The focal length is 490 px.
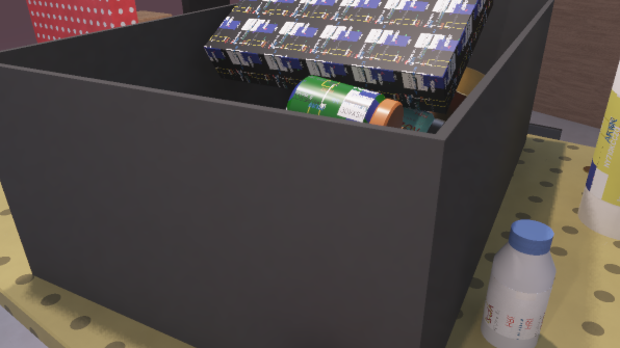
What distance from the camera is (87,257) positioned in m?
0.431

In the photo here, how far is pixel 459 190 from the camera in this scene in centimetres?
29.8

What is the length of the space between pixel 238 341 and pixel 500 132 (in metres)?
0.288

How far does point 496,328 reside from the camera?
39.5 centimetres

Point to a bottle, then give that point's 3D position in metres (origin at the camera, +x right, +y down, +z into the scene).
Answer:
(519, 288), at (0.159, 0.087, 0.369)

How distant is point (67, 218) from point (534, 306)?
391mm

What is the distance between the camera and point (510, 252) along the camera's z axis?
1.226ft

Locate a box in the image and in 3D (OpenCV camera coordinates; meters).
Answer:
(359,27), at (0.055, -0.164, 0.553)

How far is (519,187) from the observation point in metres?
0.656

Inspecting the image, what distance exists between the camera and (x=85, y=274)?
1.463 ft

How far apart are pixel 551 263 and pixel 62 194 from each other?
1.301 ft

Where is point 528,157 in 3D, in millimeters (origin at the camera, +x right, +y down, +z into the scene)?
(333, -25, 744)

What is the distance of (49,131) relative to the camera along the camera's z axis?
1.253ft

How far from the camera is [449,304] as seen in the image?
371 millimetres

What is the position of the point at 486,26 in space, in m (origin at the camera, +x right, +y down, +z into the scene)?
(0.270, -0.226, 0.755)
